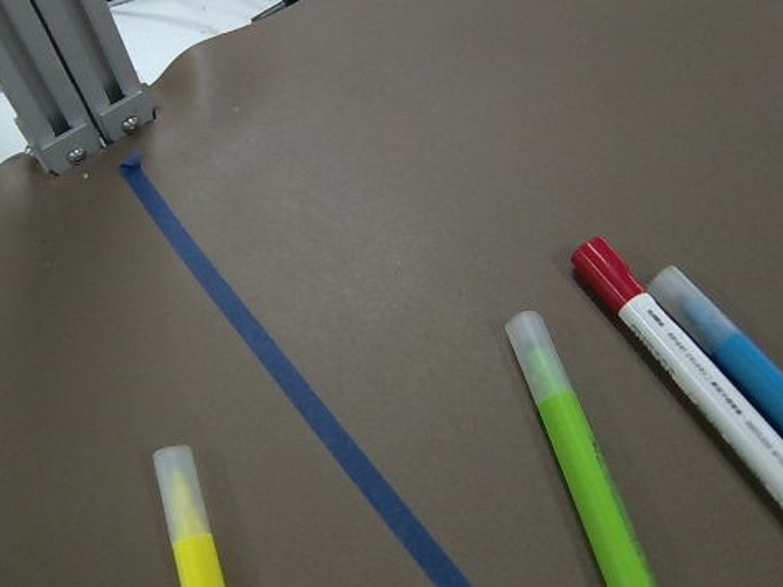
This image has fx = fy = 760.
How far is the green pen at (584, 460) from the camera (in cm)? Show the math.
True size ≈ 1.5 cm
Edges: (561, 470), (600, 454)
Size in pixels = √((600 − 561)² + (470 − 454)²) = 42 px
Depth = focal length × true size / size in pixels = 760 × 1.5 / 42 = 27.1 cm
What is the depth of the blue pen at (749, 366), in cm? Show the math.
True size ≈ 1.5 cm
Edges: (733, 382), (764, 354)
Size in pixels = √((764 − 733)² + (382 − 354)²) = 42 px
Depth = focal length × true size / size in pixels = 760 × 1.5 / 42 = 27.1 cm
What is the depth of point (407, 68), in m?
0.423
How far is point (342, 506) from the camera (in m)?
0.288
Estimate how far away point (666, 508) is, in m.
0.273
